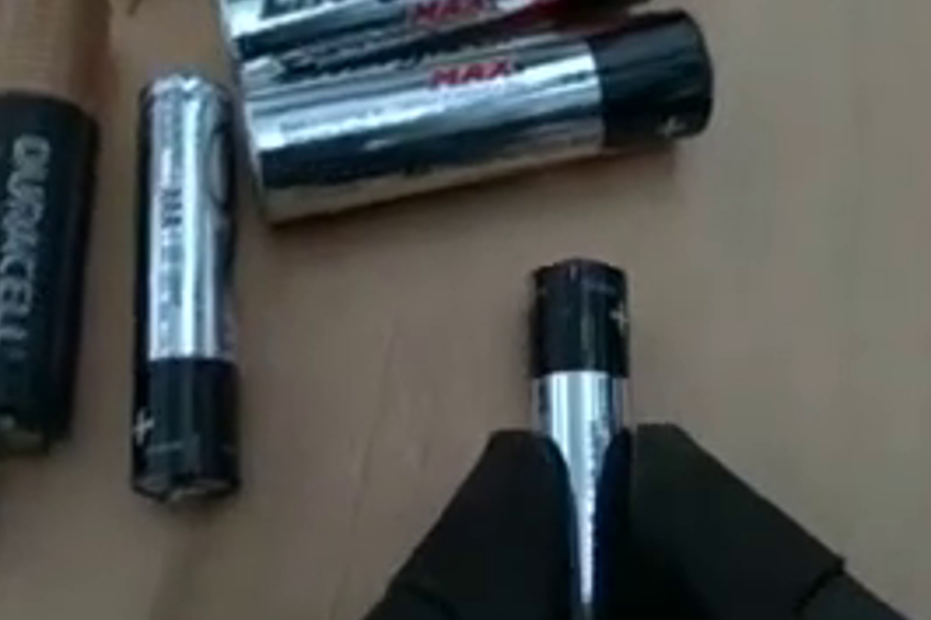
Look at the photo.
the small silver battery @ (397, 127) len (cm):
5
